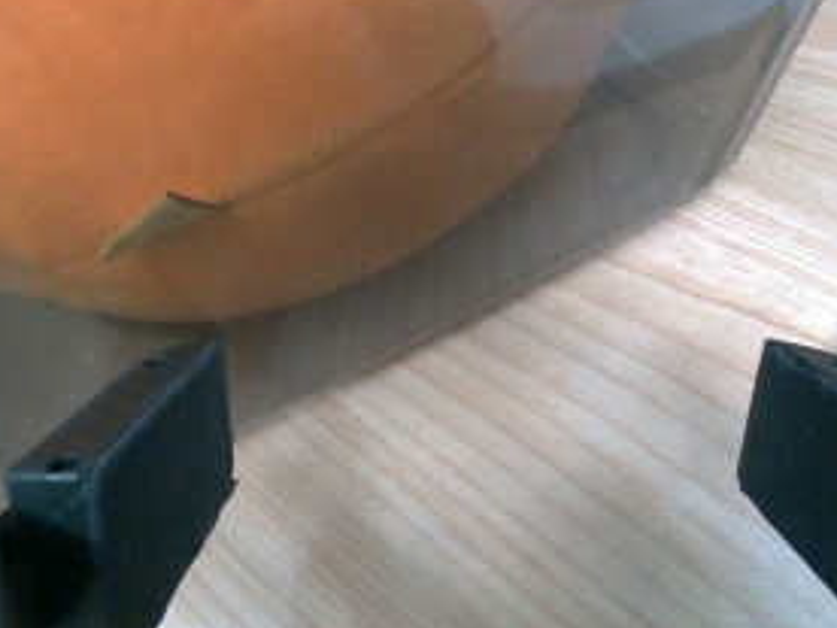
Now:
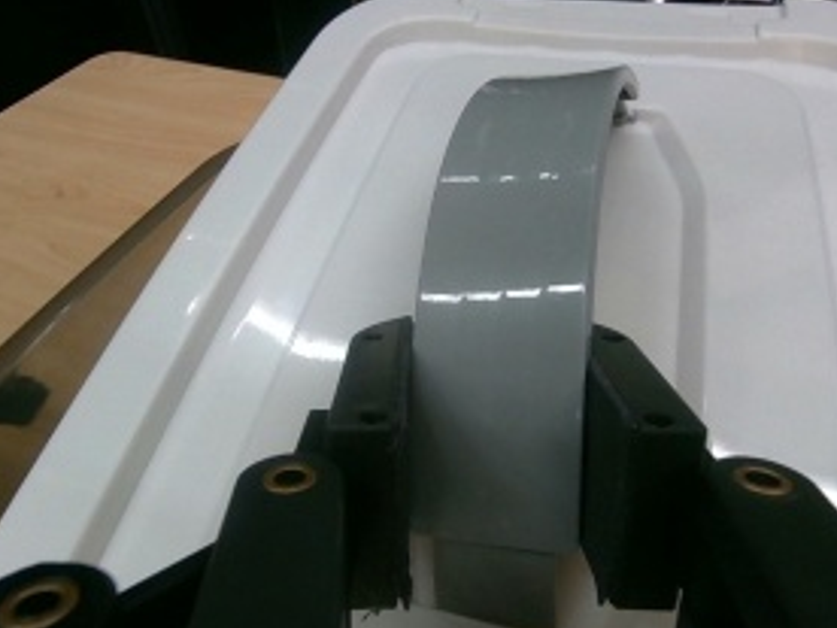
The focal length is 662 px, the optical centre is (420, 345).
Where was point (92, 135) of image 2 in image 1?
out of view
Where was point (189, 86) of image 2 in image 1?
out of view
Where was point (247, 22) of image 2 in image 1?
out of view
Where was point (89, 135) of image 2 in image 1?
out of view
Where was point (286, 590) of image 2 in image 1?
on the gripper
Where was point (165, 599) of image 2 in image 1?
on the gripper
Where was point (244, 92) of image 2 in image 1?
out of view
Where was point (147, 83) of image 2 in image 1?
out of view
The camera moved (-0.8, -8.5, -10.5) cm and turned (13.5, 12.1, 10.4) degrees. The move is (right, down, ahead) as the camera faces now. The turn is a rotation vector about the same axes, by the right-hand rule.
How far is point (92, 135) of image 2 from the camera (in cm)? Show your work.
In image 1: out of view, so can't triangulate
Depth by eye ≈ 51.4 cm
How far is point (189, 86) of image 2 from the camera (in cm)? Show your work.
In image 1: out of view, so can't triangulate
Depth by eye ≈ 56.1 cm
